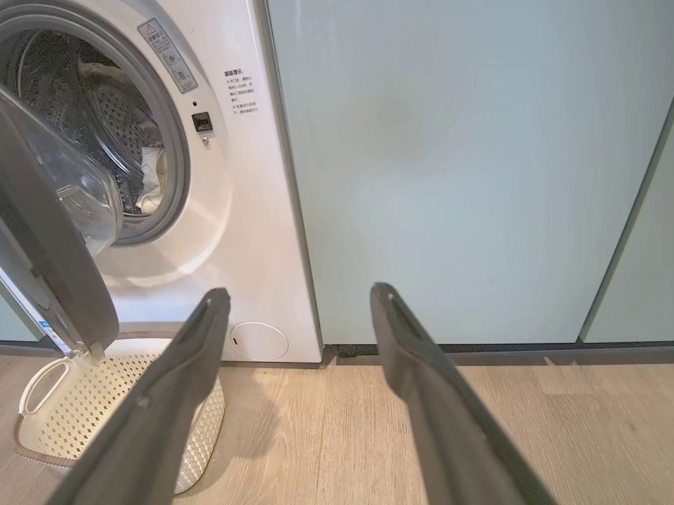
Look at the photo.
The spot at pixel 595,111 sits 0.392 m from the camera.
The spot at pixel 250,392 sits 0.648 m from the camera.
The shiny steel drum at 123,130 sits 0.623 m from the camera.
